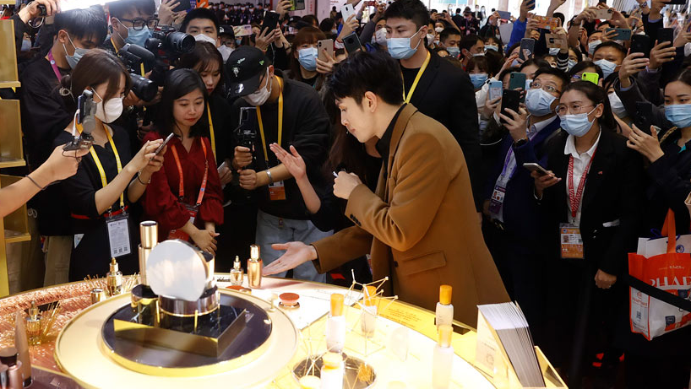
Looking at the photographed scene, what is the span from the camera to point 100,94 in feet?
9.30

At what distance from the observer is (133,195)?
303 centimetres

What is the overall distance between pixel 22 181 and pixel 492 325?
163 centimetres

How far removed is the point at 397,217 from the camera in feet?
6.74

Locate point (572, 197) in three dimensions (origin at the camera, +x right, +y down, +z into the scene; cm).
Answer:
(113, 1, 322)

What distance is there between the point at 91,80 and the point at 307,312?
5.41 ft

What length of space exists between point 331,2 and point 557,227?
47.7 feet

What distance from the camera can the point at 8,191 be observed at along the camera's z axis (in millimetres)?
2109

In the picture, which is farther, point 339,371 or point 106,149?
point 106,149

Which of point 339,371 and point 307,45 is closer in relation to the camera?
point 339,371

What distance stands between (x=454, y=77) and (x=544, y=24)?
12.9ft

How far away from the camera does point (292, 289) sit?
2046 millimetres

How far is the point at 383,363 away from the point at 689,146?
7.42ft

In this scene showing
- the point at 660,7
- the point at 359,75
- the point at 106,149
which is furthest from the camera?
the point at 660,7

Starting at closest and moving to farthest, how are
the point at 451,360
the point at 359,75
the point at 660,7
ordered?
the point at 451,360, the point at 359,75, the point at 660,7

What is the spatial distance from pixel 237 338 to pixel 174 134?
7.40 ft

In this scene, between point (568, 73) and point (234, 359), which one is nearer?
point (234, 359)

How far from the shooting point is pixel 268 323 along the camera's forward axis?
114 centimetres

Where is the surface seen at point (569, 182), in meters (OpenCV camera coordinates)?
(1.13, -0.06, 3.24)

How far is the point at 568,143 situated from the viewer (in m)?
3.31

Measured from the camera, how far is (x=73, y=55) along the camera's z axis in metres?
3.36

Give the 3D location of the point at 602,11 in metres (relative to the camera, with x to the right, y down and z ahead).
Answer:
(3.07, -2.19, 7.71)

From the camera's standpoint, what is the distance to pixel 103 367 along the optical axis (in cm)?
102
